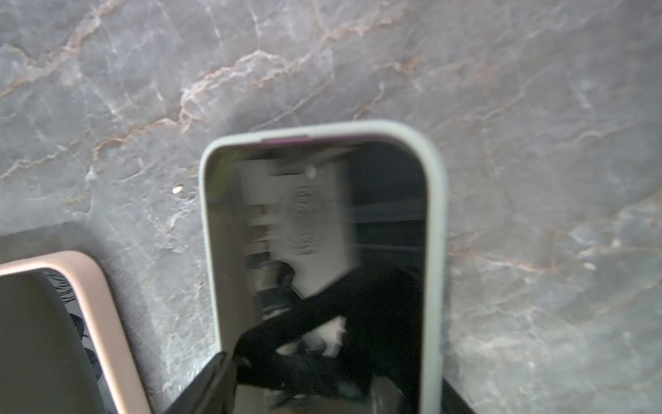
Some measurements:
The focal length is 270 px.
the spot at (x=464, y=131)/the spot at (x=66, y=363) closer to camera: The spot at (x=464, y=131)
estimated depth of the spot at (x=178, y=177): 0.10 metres
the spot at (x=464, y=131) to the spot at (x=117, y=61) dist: 0.12 metres
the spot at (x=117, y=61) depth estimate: 0.09 metres
